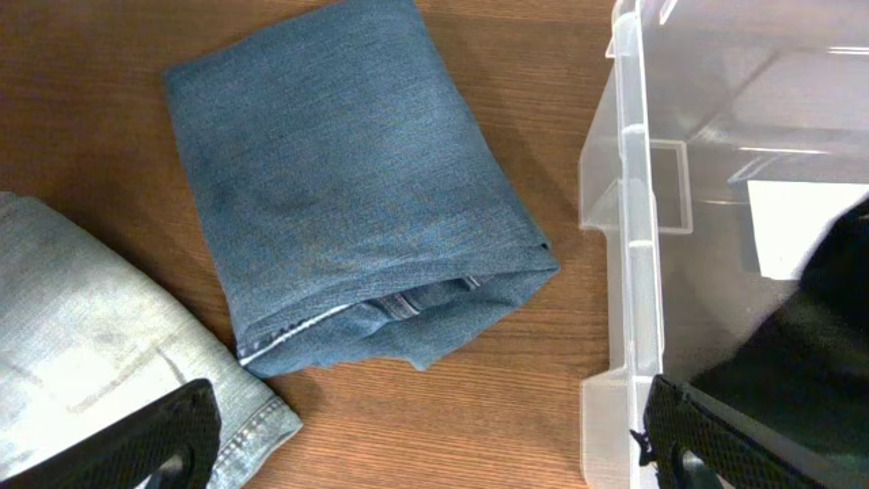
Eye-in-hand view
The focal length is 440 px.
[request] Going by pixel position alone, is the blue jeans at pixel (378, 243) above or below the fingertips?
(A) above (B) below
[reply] (A)
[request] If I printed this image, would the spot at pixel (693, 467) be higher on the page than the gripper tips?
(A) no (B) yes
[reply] (A)
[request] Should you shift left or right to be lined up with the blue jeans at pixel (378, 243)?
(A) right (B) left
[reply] (B)
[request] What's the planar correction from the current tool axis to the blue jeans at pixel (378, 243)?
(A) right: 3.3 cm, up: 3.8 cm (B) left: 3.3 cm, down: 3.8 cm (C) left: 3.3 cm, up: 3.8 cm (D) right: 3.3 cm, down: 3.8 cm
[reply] (B)
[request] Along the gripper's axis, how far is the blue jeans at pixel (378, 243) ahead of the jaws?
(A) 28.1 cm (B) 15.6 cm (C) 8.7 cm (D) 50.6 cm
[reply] (B)
